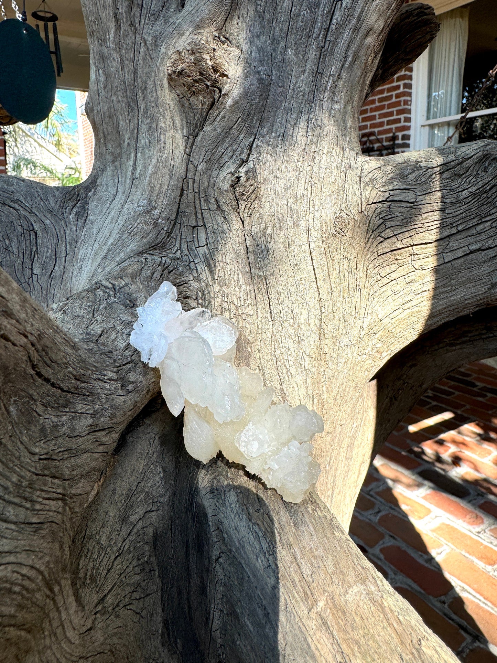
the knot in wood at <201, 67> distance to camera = 48.9 cm.
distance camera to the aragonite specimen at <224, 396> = 43.0 cm.
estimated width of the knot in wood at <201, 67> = 5.0 cm.
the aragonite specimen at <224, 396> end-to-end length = 15.3 cm.
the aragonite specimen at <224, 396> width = 5.7 cm.
